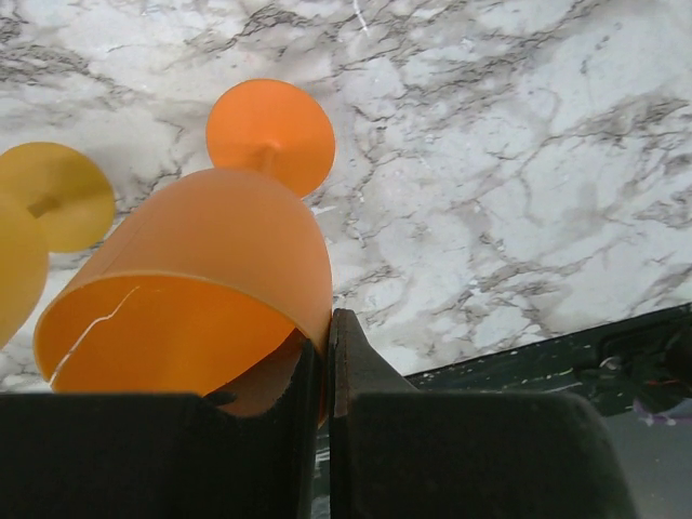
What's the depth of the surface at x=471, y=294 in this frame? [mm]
381
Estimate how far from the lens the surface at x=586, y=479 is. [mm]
30
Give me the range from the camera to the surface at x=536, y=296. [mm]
397
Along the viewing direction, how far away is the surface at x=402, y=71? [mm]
295
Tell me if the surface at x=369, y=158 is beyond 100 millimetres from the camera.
Yes.
